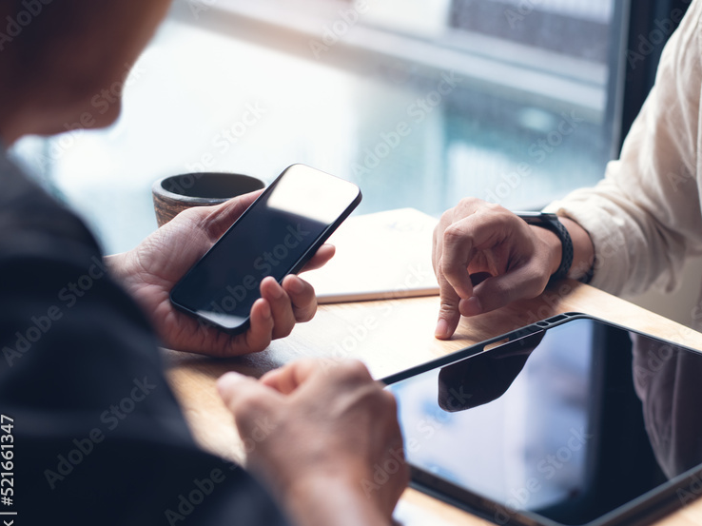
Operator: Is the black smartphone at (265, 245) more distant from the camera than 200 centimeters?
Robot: no
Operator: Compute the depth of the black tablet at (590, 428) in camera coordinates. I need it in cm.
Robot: About 60 centimeters from the camera.
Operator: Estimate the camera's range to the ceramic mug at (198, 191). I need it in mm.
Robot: Depth: 833 millimeters.
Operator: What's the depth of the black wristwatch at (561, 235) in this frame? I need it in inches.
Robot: Estimated at 34 inches.
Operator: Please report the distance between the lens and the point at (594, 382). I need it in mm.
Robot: 652 millimeters from the camera.
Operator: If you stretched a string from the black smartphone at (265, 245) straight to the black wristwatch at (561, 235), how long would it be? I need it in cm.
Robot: Looks like 26 centimeters.
